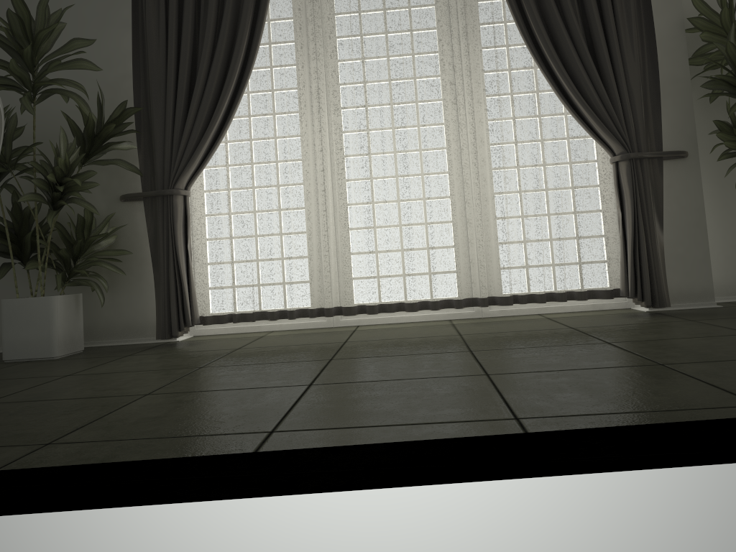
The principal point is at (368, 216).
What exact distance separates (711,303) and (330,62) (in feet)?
9.24

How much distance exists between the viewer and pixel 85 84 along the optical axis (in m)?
4.28

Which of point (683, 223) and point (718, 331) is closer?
point (718, 331)

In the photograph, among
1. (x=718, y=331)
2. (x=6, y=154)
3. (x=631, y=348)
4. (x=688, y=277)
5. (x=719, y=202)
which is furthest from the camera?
(x=719, y=202)

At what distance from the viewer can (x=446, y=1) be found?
13.5 feet

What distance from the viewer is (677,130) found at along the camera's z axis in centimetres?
400

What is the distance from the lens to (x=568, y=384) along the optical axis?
1.92 metres

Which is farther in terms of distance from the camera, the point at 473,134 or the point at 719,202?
the point at 719,202

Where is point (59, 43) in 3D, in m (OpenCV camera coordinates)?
(-2.10, -1.17, 4.32)

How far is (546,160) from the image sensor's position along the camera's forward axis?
13.2 feet

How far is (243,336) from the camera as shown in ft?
13.6

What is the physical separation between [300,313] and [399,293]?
0.65 metres

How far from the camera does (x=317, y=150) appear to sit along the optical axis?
4.09 m

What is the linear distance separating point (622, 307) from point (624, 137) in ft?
3.86

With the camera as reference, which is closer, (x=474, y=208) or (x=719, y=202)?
(x=474, y=208)

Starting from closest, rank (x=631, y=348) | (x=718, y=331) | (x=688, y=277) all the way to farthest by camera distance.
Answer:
(x=631, y=348), (x=718, y=331), (x=688, y=277)

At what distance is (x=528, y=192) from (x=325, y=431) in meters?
2.75

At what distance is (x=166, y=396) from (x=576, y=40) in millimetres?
3026

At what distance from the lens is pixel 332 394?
203 cm

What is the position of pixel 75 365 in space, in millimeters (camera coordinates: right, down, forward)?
(-1486, 759, 3220)

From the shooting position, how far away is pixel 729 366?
2.03m

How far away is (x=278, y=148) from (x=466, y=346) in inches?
74.8

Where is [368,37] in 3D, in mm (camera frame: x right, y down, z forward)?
(2, -1165, 4148)
